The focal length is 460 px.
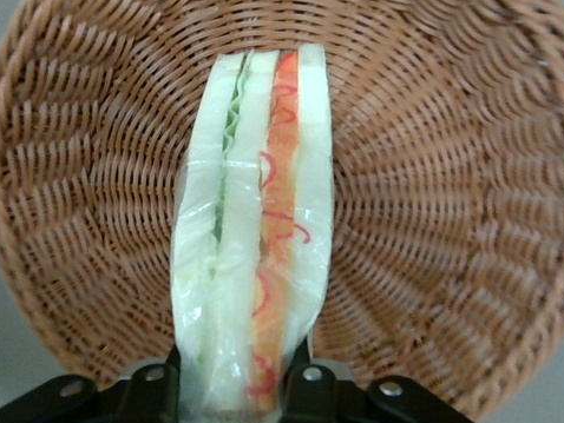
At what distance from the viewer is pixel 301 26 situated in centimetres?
22.4

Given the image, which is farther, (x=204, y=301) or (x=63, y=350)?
(x=63, y=350)

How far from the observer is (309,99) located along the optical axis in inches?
6.67

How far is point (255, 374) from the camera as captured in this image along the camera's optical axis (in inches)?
5.20

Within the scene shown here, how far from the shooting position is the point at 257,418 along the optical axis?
0.427ft

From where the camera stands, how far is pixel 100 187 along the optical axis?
0.860 feet

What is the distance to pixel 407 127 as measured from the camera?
233mm

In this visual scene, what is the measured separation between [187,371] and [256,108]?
3.67 inches

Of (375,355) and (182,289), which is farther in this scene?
(375,355)

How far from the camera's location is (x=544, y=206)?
210mm

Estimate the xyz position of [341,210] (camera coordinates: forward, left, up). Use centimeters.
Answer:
(25.0, -3.2, 0.1)

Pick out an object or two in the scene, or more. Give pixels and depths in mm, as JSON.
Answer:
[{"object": "sandwich", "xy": [254, 246], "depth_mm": 146}]

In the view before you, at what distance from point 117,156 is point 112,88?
37mm

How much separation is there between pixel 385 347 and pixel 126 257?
0.529ft

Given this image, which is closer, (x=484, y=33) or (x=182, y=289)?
(x=182, y=289)

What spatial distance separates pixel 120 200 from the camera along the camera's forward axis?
262 mm

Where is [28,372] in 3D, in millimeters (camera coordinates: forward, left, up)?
(321, 176, -112)

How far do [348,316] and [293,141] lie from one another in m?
0.142
